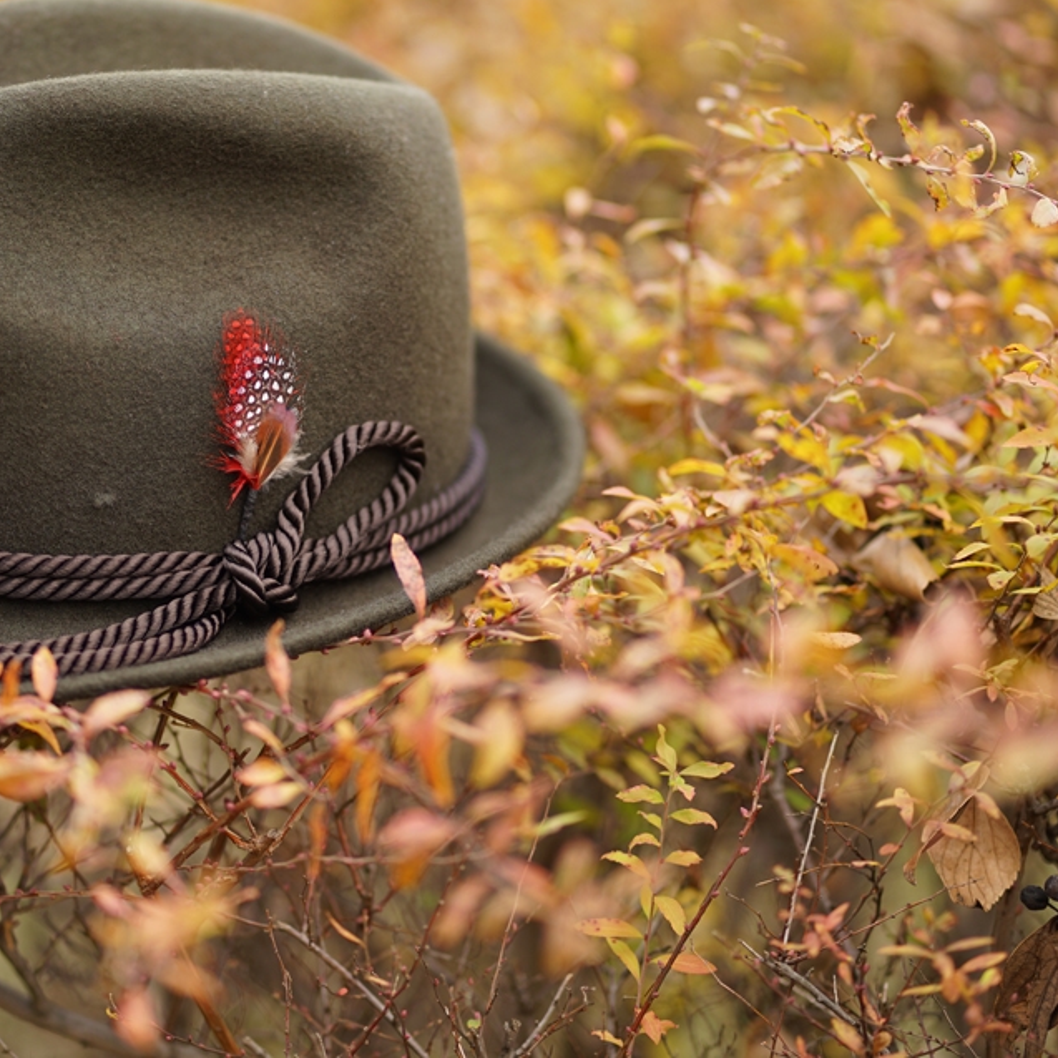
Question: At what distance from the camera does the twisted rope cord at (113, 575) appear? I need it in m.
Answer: 0.44 meters.

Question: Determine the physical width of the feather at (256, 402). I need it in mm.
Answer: 22 millimeters.

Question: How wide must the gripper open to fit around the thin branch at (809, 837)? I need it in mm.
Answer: 2 millimeters.

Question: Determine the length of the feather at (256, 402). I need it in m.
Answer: 0.05 meters.

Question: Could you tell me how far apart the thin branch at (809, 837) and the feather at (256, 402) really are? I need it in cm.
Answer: 18 centimeters.

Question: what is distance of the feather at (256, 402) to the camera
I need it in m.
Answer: 0.44 meters.

